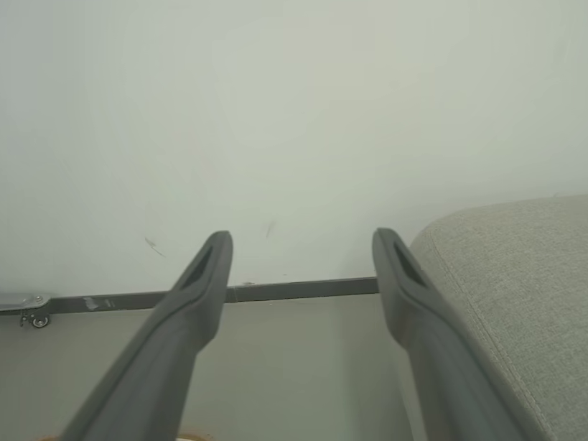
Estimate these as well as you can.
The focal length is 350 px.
Along the depth axis, the spot at x=515, y=149 lies beyond the spot at x=474, y=236 by 28.3 centimeters.
Measured from the camera, the farther of the spot at x=495, y=172 and the spot at x=176, y=312 is the spot at x=495, y=172.
Measured in 3D, the distance from the spot at x=495, y=172 to the spot at x=474, y=236 is 37.5 centimeters.
Looking through the camera, the spot at x=248, y=22 is about 60.0 centimeters away.
The picture puts the spot at x=378, y=48 at a depth of 61.1 centimeters.
The spot at x=515, y=149 lies at a distance from the spot at x=248, y=22 of about 52.4 centimeters.
The spot at x=378, y=48 and the spot at x=176, y=312 sit about 63.2 centimeters from each other.
